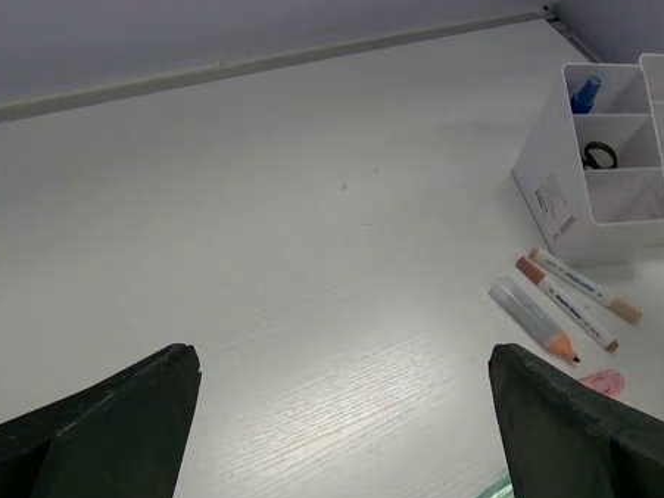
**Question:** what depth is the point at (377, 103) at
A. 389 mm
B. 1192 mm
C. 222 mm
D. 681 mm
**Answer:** D.

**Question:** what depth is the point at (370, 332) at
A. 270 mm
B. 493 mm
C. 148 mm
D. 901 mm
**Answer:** B.

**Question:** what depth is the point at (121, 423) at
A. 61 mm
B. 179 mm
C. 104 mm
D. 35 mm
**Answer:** C.

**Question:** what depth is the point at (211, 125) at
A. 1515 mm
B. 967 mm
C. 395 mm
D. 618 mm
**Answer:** D.

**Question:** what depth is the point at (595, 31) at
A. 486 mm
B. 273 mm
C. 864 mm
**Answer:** C.

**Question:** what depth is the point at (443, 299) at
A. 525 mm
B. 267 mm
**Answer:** A.

